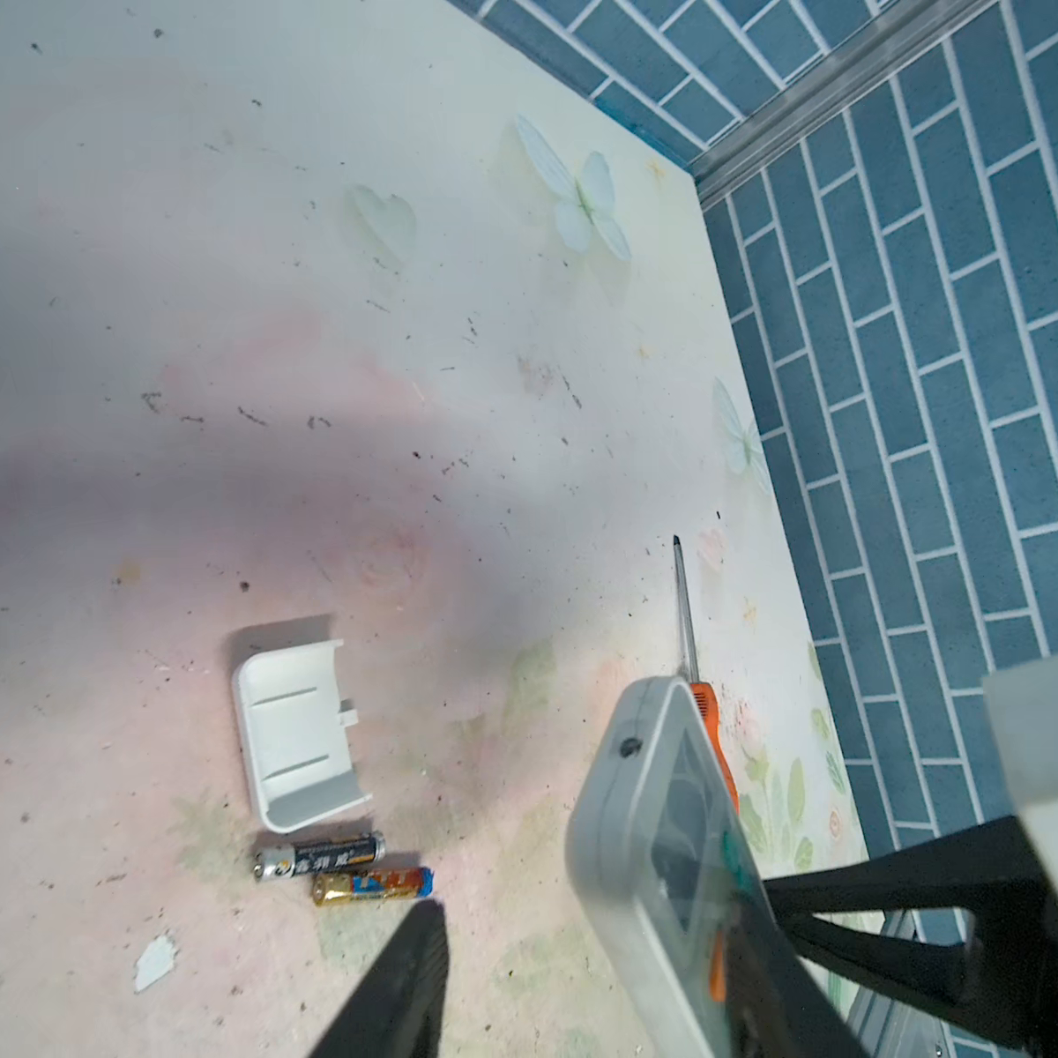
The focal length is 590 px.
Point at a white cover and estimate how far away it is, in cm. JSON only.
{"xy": [296, 733], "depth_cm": 20.9}
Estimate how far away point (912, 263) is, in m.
0.540
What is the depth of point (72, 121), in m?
0.199
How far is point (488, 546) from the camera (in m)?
0.294
